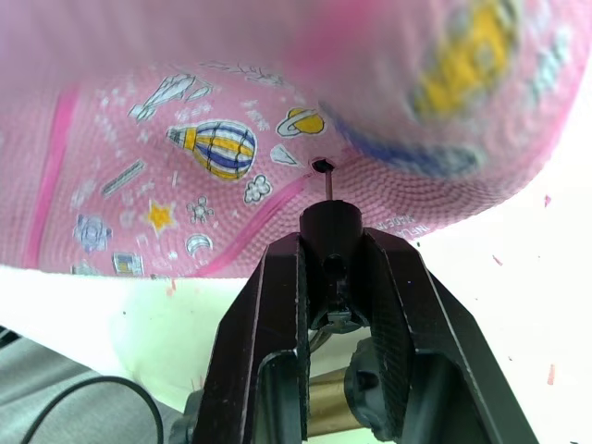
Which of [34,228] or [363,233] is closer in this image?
[363,233]

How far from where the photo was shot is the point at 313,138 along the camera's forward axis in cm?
10.6

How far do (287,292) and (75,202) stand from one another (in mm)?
87

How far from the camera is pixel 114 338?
1.173 feet

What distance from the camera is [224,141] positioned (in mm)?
117

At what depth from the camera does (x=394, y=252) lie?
0.079 m

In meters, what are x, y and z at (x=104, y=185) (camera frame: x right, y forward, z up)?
(-0.062, 0.116, 0.011)

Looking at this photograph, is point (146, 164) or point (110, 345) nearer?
point (146, 164)

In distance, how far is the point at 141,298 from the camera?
0.312 meters

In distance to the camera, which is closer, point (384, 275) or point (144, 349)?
point (384, 275)

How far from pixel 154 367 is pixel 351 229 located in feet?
1.053

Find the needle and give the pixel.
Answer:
(329, 188)

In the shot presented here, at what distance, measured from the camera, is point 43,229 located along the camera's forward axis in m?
0.117

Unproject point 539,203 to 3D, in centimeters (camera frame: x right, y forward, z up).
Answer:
(10.0, 14.8, 0.7)

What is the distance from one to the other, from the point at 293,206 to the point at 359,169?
0.92 inches

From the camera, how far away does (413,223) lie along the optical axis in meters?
0.118

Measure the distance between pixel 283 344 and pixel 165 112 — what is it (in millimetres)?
90

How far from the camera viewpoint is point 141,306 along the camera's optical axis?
316 millimetres
